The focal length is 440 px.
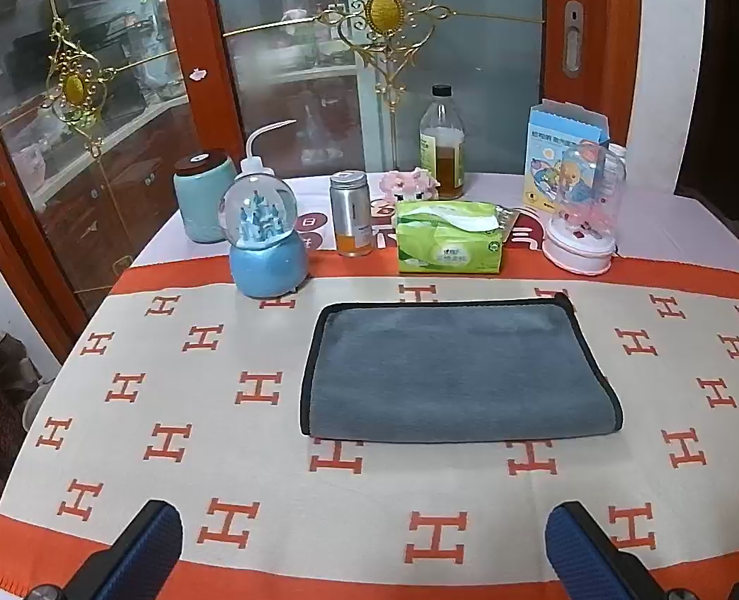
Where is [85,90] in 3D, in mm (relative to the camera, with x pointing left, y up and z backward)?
(631, 520, -762)

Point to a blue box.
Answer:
[560, 149]

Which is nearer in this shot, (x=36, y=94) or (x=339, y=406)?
(x=339, y=406)

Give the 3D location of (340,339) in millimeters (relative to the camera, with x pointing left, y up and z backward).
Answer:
(31, -42, -458)

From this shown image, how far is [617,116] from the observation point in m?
0.725

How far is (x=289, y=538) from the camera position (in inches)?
11.91

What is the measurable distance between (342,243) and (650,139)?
70.4 centimetres

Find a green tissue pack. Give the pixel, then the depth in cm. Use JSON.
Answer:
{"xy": [450, 237], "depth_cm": 52.8}

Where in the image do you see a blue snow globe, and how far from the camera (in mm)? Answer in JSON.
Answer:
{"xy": [266, 243], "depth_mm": 512}

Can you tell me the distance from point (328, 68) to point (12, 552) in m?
0.897

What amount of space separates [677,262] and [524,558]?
556 mm

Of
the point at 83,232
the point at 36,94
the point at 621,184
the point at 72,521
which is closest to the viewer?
the point at 72,521

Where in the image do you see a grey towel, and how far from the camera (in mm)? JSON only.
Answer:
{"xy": [457, 373], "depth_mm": 411}

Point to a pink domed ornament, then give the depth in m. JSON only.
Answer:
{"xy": [581, 221], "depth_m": 0.533}

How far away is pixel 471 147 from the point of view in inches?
33.78

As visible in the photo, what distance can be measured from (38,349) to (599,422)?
162.2 centimetres

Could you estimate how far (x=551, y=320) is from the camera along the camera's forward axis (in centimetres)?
46.1

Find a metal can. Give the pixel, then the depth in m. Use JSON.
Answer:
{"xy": [352, 214], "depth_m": 0.572}

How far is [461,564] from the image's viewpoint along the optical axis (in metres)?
0.277

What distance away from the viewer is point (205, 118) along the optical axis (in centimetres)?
78.9

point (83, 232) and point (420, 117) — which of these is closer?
point (420, 117)

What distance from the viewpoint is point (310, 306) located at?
1.727 ft

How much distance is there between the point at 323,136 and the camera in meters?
0.861
